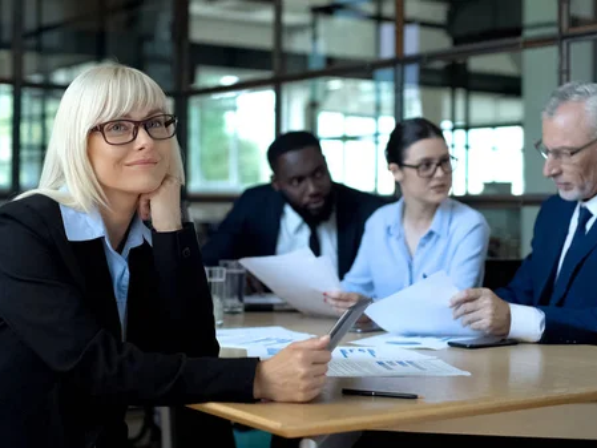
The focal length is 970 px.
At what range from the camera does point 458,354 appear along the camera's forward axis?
7.01ft

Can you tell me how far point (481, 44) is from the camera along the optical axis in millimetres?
3568

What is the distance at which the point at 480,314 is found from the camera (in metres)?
2.26

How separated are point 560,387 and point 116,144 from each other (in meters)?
0.93

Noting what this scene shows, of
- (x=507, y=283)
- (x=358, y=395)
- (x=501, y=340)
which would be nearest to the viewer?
(x=358, y=395)

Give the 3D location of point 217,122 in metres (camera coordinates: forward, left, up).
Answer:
(5.37, 0.45, 0.56)

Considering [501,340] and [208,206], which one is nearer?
[501,340]

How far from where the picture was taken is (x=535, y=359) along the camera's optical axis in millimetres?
2061

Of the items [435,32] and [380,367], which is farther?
[435,32]

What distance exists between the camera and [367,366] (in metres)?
1.92

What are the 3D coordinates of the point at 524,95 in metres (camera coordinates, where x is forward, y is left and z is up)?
(3.84, -0.90, 0.51)

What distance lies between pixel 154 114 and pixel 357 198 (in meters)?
1.89

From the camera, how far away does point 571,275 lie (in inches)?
100

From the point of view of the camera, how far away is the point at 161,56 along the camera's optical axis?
5736mm

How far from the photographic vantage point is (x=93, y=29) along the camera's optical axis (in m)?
7.47

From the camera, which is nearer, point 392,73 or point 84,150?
point 84,150

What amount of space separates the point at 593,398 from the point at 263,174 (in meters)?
3.72

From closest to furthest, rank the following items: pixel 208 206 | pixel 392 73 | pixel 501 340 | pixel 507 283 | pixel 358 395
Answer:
pixel 358 395, pixel 501 340, pixel 507 283, pixel 392 73, pixel 208 206

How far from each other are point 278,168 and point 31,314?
6.97 ft

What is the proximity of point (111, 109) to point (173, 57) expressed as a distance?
11.4ft

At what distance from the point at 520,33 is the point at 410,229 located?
944 millimetres

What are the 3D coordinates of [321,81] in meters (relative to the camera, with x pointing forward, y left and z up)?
(4.34, -0.10, 0.64)

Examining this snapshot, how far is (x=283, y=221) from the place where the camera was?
3779 mm
